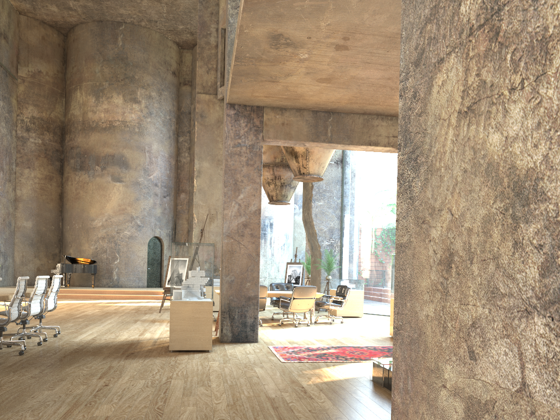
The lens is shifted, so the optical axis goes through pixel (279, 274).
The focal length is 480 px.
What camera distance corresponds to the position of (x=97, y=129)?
20266 millimetres

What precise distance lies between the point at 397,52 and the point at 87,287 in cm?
1693

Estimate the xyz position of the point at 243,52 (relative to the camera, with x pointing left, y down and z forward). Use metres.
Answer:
(0.45, -2.74, 5.90)

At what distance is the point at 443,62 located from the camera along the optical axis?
104 cm

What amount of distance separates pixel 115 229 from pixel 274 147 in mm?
8224

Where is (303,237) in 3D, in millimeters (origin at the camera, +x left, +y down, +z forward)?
(-1144, -1839, 23651)

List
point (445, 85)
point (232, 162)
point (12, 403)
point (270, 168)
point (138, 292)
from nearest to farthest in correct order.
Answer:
1. point (445, 85)
2. point (12, 403)
3. point (232, 162)
4. point (270, 168)
5. point (138, 292)

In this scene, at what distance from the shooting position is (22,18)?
19.9 m

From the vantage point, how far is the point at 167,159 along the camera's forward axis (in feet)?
71.2

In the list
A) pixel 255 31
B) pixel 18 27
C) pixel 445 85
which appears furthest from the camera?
pixel 18 27

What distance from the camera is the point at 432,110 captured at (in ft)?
3.55

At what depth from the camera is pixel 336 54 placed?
5.90m

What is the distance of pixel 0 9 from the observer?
711 inches

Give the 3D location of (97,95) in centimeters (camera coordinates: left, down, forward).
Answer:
(771, -755, 2026)

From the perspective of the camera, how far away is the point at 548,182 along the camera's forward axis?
72 cm

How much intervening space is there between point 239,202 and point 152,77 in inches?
625

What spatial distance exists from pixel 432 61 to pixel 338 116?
729 cm

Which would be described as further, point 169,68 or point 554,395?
point 169,68

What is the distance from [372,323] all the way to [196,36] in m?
16.5

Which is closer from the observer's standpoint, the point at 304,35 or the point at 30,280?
the point at 304,35

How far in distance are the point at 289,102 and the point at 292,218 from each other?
15604 mm

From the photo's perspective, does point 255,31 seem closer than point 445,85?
No

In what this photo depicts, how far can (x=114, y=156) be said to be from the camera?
20.3m
